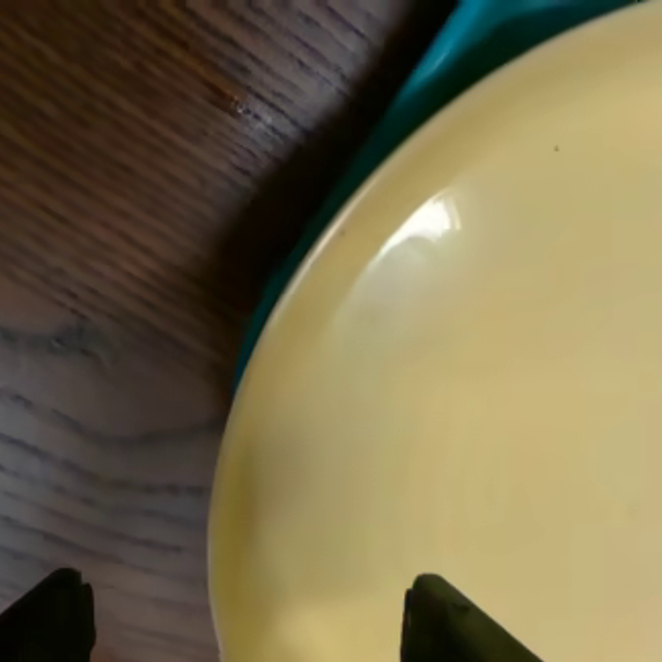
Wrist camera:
Input: Looking at the image, how far left or right of the fingertips is the plate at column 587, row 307?
a) 7.0cm to the right
b) 7.0cm to the left
Output: a
Input: Which one, up or down in the camera frame, makes the tool point straight at the plate?
a) up
b) down
Output: a
Input: How far is the plate from me, looking through this camera?
a) 23.6cm
b) 41.1cm
c) 13.5cm
d) 71.8cm
Output: c
